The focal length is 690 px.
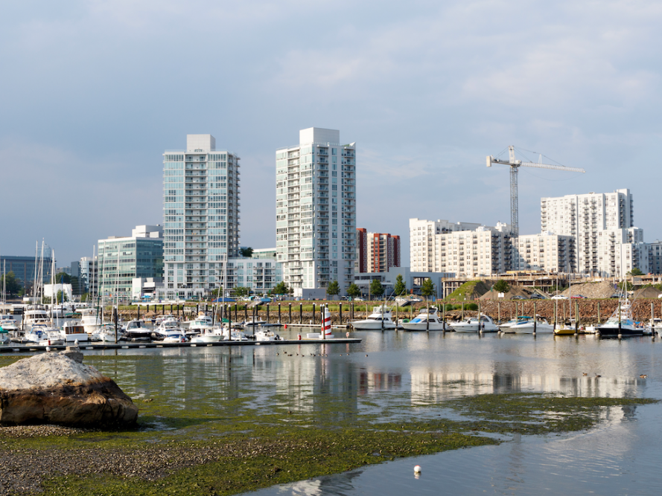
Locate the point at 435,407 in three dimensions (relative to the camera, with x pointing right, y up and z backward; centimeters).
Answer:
(482, -736, -3153)

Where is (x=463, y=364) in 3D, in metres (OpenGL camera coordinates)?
(11.18, -9.87, -57.88)

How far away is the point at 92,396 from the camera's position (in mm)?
23699

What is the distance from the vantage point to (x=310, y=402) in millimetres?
33427

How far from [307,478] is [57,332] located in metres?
68.7

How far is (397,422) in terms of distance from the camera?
27230 millimetres

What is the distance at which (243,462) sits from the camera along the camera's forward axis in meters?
19.5

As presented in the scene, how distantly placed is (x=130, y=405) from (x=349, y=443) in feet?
27.3

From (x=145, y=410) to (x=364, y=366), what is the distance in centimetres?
2804

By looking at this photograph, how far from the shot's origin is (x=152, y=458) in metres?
19.4

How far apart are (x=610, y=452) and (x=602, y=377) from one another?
2608 centimetres

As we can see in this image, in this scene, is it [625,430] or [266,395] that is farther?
[266,395]

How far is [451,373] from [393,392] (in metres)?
12.8

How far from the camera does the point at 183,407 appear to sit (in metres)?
30.9

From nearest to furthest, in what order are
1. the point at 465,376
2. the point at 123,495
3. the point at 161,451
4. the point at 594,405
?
1. the point at 123,495
2. the point at 161,451
3. the point at 594,405
4. the point at 465,376

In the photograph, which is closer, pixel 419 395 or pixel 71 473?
pixel 71 473

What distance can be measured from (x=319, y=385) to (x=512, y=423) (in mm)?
16149

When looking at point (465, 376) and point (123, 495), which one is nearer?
point (123, 495)

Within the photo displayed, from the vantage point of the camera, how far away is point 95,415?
2368 cm

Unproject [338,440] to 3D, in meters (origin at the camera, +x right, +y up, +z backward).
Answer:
(0.25, -6.51, -23.13)

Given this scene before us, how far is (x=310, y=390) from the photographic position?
128 feet

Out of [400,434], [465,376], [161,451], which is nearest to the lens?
[161,451]

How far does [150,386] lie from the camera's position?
39.8m
